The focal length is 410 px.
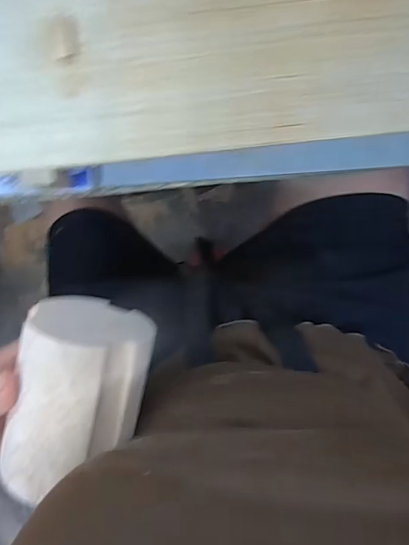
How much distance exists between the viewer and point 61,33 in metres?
0.295

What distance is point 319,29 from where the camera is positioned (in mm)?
288

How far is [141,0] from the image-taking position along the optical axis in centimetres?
29.1

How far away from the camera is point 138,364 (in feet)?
0.799

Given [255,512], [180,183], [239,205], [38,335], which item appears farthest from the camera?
[239,205]

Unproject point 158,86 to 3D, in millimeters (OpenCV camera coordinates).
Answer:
(-36, -144, 300)

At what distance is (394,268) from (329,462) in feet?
0.948

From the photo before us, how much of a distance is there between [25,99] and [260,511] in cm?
30.8

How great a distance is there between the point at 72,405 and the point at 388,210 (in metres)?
0.349

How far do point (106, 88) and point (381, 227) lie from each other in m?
0.296

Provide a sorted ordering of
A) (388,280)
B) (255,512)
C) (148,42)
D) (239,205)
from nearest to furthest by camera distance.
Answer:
(255,512) < (148,42) < (388,280) < (239,205)

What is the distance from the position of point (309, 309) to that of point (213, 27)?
261 mm

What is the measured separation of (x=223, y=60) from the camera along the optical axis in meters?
0.295

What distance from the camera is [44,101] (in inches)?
11.73

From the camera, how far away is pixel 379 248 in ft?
1.362

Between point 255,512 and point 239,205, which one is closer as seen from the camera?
point 255,512

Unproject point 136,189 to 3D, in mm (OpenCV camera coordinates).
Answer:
(-66, -81, 381)

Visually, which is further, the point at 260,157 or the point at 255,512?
the point at 260,157

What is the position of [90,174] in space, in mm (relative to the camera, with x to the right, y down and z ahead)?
(-98, -84, 336)

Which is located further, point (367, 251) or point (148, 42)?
point (367, 251)

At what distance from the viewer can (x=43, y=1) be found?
0.293m

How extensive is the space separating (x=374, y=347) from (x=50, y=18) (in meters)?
0.394

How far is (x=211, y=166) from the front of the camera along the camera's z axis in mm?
340
